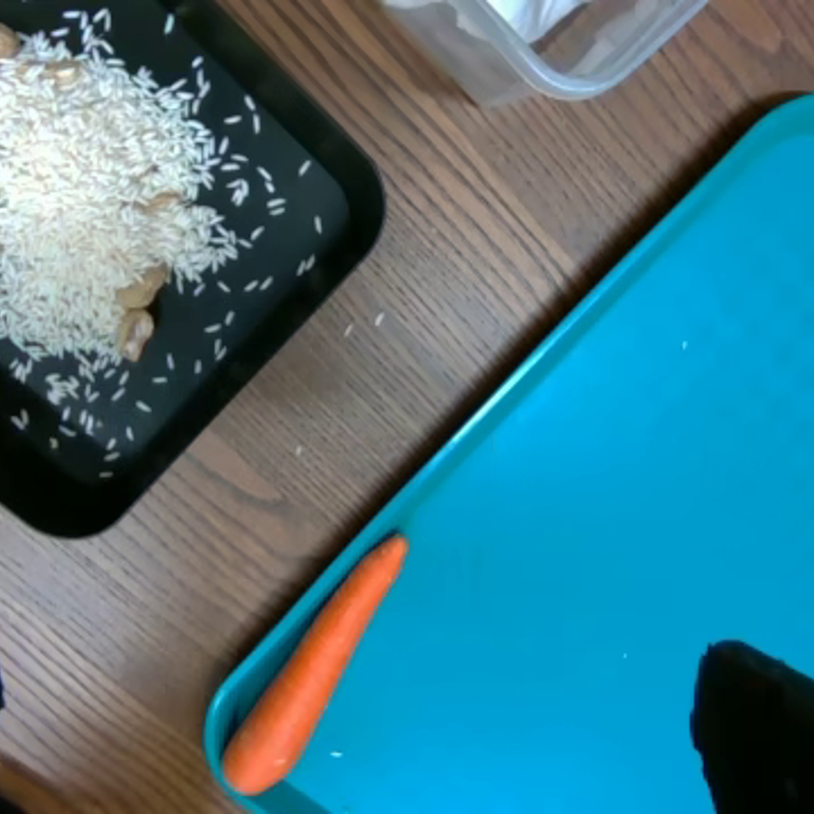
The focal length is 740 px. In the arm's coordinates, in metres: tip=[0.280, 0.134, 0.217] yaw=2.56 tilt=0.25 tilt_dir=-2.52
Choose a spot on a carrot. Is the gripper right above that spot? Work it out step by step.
Carrot: pixel (272, 735)
Spot straight below the gripper: (296, 372)
Offset right in the picture: about -0.012 m
Offset up in the picture: about -0.158 m
Picture right, in the arm's axes = (cos(yaw), sin(yaw)) = (cos(2.56), sin(2.56)) = (-0.836, 0.549)
Picture up, in the arm's axes = (-sin(yaw), cos(yaw)) = (-0.549, -0.836)
Move = offset right * picture right + offset up * picture up = -0.012 * (-0.836, 0.549) + (-0.158) * (-0.549, -0.836) = (0.097, 0.125) m
Target = tip + move = (0.280, 0.134) + (0.097, 0.125) = (0.377, 0.259) m
Distance to move = sqrt(0.097^2 + 0.125^2) = 0.158 m
Lined up (within 0.02 m)? 0.158 >= 0.02, so no
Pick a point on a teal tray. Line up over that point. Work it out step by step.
Teal tray: pixel (760, 464)
Spot straight below the gripper: (296, 372)
Offset right in the picture: about 0.215 m
Offset up in the picture: about -0.044 m
Picture right, in the arm's axes = (cos(yaw), sin(yaw)) = (cos(2.56), sin(2.56)) = (-0.836, 0.549)
Picture up, in the arm's axes = (-sin(yaw), cos(yaw)) = (-0.549, -0.836)
Move = offset right * picture right + offset up * picture up = 0.215 * (-0.836, 0.549) + (-0.044) * (-0.549, -0.836) = (-0.156, 0.155) m
Target = tip + move = (0.280, 0.134) + (-0.156, 0.155) = (0.124, 0.289) m
Distance to move = sqrt((-0.156)^2 + 0.155^2) = 0.220 m
Already lined up (within 0.02 m)? 0.220 >= 0.02, so no
